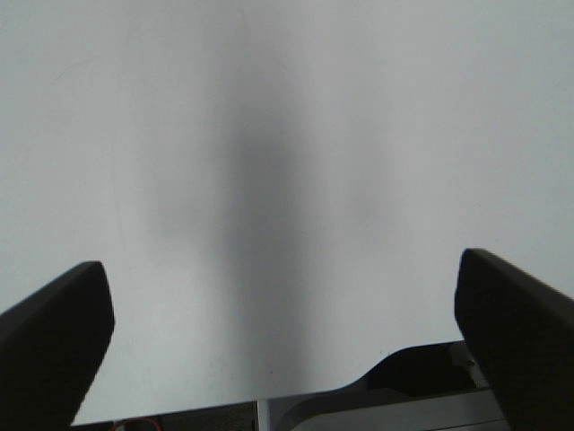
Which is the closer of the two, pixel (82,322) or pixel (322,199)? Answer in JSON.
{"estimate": "pixel (82,322)"}

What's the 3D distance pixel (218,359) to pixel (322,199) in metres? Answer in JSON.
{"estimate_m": 0.126}

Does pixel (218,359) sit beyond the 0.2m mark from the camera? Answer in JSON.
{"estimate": true}

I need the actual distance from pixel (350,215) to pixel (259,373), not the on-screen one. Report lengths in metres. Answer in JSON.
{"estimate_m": 0.122}

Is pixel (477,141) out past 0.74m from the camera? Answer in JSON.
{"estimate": false}

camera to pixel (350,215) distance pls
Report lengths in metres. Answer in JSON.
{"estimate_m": 0.306}

